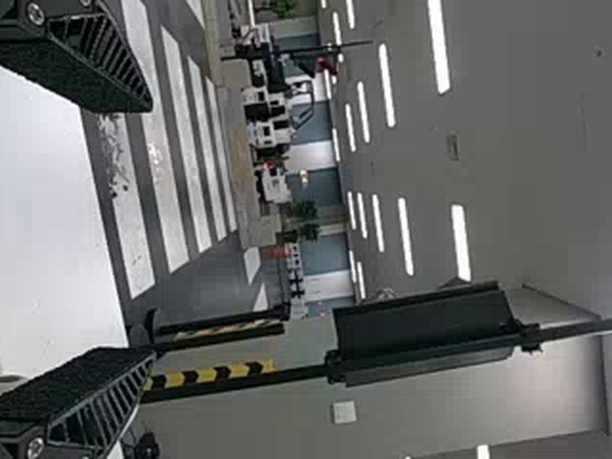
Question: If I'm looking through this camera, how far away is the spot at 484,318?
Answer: 1.69 metres

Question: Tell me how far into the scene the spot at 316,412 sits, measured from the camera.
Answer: 2.44 metres

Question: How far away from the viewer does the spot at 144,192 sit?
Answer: 2.95 metres

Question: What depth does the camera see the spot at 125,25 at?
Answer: 3.03 metres

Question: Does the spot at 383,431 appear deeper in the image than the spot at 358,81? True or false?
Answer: False

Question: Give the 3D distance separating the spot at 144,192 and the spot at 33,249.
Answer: 2.54 metres

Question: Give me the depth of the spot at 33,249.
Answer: 0.55 metres

